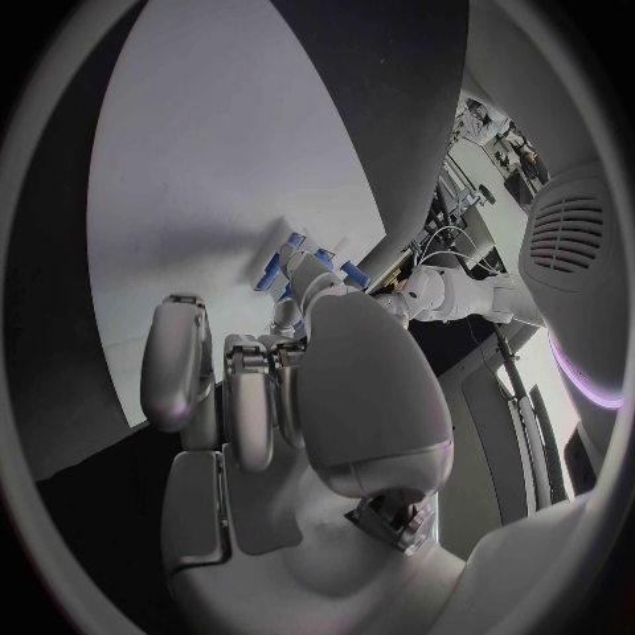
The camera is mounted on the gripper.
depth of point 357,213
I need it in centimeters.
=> Approximately 18.5 cm.
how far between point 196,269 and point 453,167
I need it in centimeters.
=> 178.7 cm or so.
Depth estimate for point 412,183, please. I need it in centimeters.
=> Maybe 22.1 cm.
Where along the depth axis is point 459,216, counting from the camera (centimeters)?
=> Close to 109.2 cm.
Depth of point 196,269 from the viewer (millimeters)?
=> Close to 97 mm.
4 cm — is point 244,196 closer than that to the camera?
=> No
